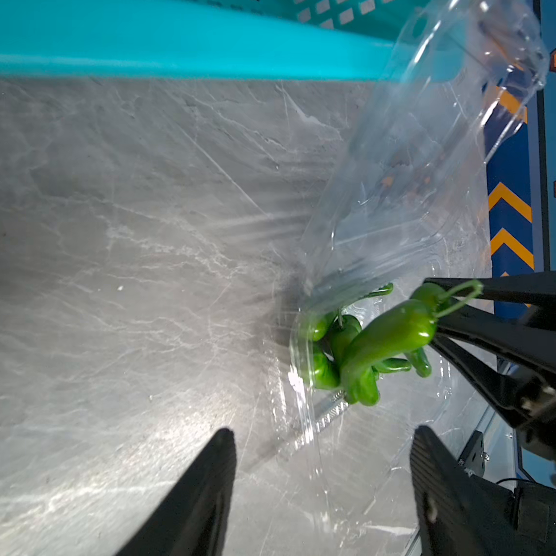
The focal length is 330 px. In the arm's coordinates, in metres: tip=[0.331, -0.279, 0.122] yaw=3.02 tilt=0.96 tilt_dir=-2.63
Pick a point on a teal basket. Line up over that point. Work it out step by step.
Teal basket: at (43, 25)
Where the gripper would land: (170, 373)
Gap right in the image ≈ -0.064 m
Gap up in the image ≈ 0.084 m
Image right, in the arm's axes = (cos(yaw), sin(yaw)) = (cos(3.02), sin(3.02)) = (-0.993, 0.121)
Image up, in the arm's axes = (-sin(yaw), cos(yaw)) = (-0.121, -0.993)
Move = gap right × image right + gap up × image up = -0.064 × (-0.993, 0.121) + 0.084 × (-0.121, -0.993) = (0.053, -0.091) m
Target = tip + move = (0.331, -0.279) + (0.053, -0.091) = (0.384, -0.370) m
Distance to move = √(0.053² + (-0.091)²) = 0.105 m
Lined up already (within 0.02 m)? 0.105 ≥ 0.02, so no
